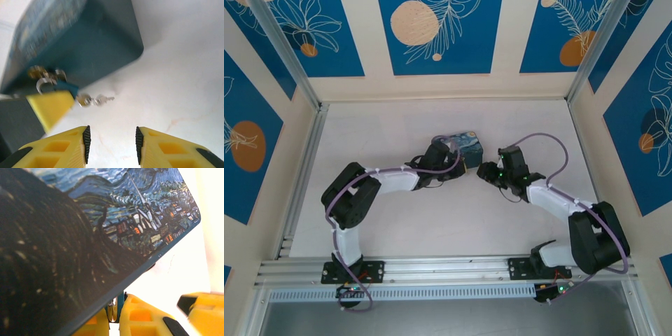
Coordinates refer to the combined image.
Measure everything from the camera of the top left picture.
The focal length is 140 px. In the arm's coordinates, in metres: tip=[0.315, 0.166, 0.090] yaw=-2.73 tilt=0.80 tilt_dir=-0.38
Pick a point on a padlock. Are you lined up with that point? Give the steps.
Padlock: pixel (66, 87)
Going straight down, the gripper lands at: (152, 118)
Gap right in the picture ≈ -0.064 m
Gap up in the picture ≈ 0.033 m
Picture right, in the arm's axes = (cos(yaw), sin(yaw)) = (cos(-2.73), sin(-2.73)) = (-0.916, -0.400)
Picture up, in the arm's axes = (-sin(yaw), cos(yaw)) = (0.400, -0.916)
Move = gap right · picture right + gap up · picture up = -0.064 · (-0.916, -0.400) + 0.033 · (0.400, -0.916) = (0.072, -0.005) m
Goal = tip + move = (0.315, 0.166) + (0.072, -0.005) = (0.387, 0.161) m
Length of the move = √(0.072² + (-0.005)²) = 0.072 m
Lined up (within 0.02 m)? 0.072 ≥ 0.02, so no
